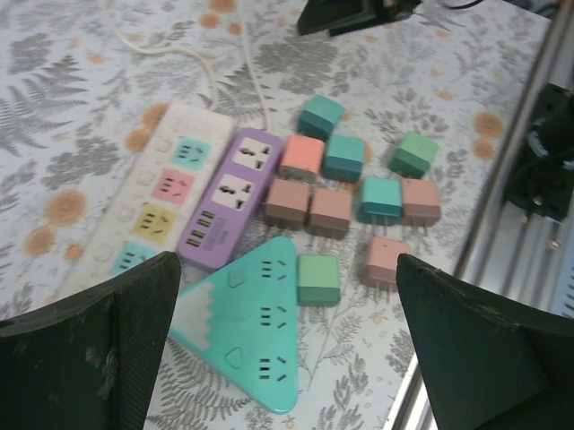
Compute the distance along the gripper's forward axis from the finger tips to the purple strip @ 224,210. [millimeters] To be level with the purple strip @ 224,210, the gripper must still advance 143 mm.
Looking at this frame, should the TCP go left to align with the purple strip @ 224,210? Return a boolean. true
